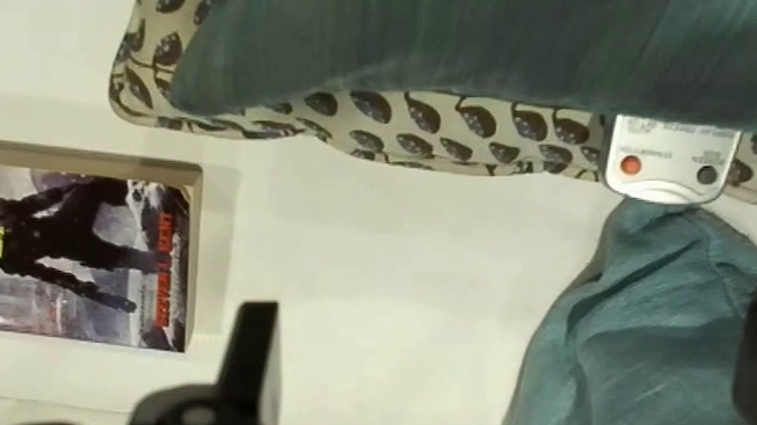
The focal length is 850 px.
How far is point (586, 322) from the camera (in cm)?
49.0
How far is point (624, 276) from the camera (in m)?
0.48
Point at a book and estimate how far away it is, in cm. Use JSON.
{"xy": [36, 246], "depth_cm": 47.0}
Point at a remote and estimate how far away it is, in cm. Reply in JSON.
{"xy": [672, 160], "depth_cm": 31.4}
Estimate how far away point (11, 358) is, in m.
0.55
